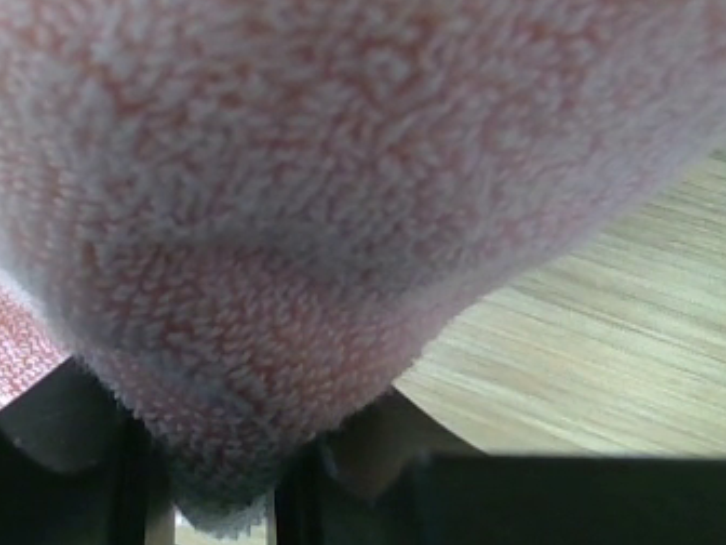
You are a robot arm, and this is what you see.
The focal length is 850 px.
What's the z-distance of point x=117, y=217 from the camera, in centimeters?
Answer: approx. 7 centimetres
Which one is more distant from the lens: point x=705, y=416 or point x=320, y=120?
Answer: point x=705, y=416
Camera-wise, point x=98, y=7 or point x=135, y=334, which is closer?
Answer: point x=98, y=7
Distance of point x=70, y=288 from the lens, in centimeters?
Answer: approx. 7 centimetres
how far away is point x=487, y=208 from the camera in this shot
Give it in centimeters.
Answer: approx. 8 centimetres
